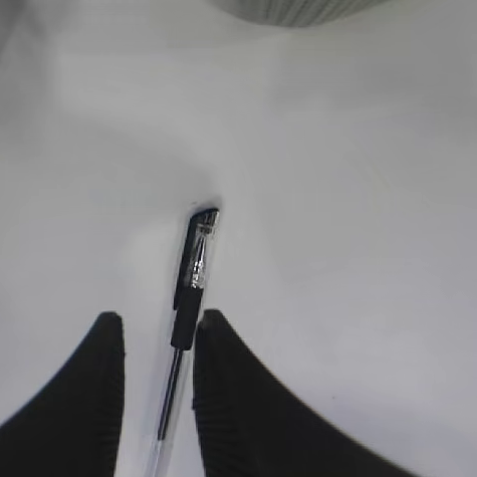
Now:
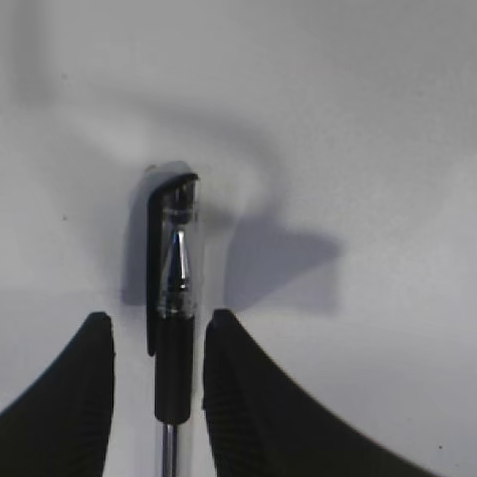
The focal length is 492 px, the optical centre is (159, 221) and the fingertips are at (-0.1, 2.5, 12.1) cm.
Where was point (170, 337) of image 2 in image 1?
[188, 296]
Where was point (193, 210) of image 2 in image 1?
[213, 227]
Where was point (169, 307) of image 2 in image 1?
[191, 280]
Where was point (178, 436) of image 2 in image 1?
[182, 358]
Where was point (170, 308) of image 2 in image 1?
[191, 280]
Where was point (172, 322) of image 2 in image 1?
[191, 288]
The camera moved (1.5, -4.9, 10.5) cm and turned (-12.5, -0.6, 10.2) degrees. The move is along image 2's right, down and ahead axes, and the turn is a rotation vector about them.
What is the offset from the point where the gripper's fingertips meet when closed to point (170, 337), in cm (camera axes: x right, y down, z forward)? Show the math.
In image 1: (188, 296)
Lens distortion: small
With the camera's turn undone = (188, 296) rotated by (12.5, 0.6, -10.2) degrees = (196, 182)
Parallax in y = 182 - 337 = -155 px
Pixels from centre = 182 - 221 = -39 px
Depth = (focal length × move down - pixels from centre × move ahead) / parallax = (492 × (-4.9) - (-39) × 10.5) / (-155) = (-2410.8 - (-409.5)) / (-155) = -2001.3 / (-155) = 12.9 cm
Right of the camera = (x - centre x) × depth / focal length = (170 - 159) × 12.9 / 492 = 0.3 cm
Down from the camera = (y - centre y) × depth / focal length = (337 - 221) × 12.9 / 492 = 3.0 cm
Offset = (right, down, depth) - fingertips = (0.3, 3.0, 12.9) - (-0.1, 2.5, 12.1) = (0.4, 0.5, 0.8) cm
Between the fingers? yes
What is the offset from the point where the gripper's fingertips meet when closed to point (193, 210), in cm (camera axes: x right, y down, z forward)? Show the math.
In image 1: (213, 227)
Lens distortion: small
With the camera's turn undone = (213, 227) rotated by (12.5, 0.6, -10.2) degrees = (210, 108)
Parallax in y = 108 - 210 = -102 px
Pixels from centre = 108 - 221 = -113 px
Depth = (focal length × move down - pixels from centre × move ahead) / parallax = (492 × (-4.9) - (-113) × 10.5) / (-102) = (-2410.8 - (-1186.5)) / (-102) = -1224.3 / (-102) = 12.0 cm
Right of the camera = (x - centre x) × depth / focal length = (193 - 159) × 12.0 / 492 = 0.8 cm
Down from the camera = (y - centre y) × depth / focal length = (210 - 221) × 12.0 / 492 = -0.3 cm
Offset = (right, down, depth) - fingertips = (0.8, -0.3, 12.0) - (-0.1, 2.5, 12.1) = (0.9, -2.8, -0.1) cm
Between the fingers? no
